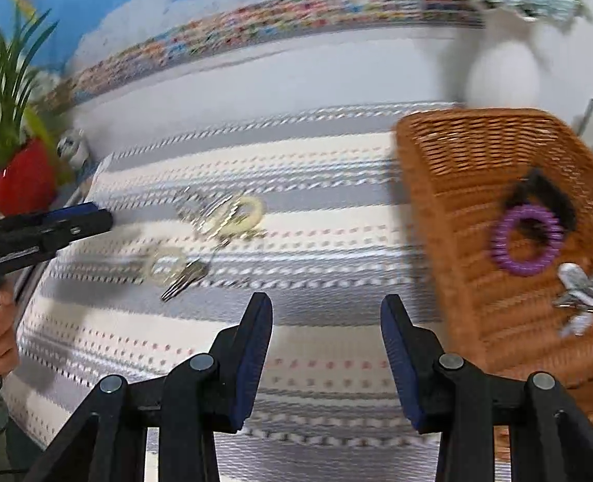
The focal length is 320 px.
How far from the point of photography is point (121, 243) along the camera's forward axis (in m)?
0.362

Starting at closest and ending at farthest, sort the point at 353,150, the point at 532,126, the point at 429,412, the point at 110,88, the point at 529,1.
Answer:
the point at 429,412 < the point at 529,1 < the point at 532,126 < the point at 353,150 < the point at 110,88

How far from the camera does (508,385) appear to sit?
0.213 feet

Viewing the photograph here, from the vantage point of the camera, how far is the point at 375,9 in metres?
0.303

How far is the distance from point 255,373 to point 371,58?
0.400 m

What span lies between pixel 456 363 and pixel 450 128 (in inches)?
10.32

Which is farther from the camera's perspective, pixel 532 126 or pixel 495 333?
pixel 532 126

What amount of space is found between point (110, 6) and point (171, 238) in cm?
37.2

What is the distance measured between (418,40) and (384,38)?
4.4 centimetres

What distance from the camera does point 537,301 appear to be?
178 mm

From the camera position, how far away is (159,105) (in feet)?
1.495

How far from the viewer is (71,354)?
269mm

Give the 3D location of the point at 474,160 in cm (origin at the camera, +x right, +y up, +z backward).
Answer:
(18.0, 8.1, -27.9)

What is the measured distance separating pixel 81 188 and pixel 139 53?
272 mm

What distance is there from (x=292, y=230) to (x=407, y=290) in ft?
0.409

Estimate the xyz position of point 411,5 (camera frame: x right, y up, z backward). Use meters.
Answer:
(0.133, 0.284, -0.289)

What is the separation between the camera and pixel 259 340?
0.097 meters

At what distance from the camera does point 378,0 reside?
0.962 feet

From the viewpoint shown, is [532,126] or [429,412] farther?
[532,126]

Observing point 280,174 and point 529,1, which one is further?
point 280,174

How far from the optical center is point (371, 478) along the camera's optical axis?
0.156 metres

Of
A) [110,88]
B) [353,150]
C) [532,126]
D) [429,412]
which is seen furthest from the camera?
[110,88]

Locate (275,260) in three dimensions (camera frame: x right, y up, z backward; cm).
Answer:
(-1.9, -1.8, -28.7)
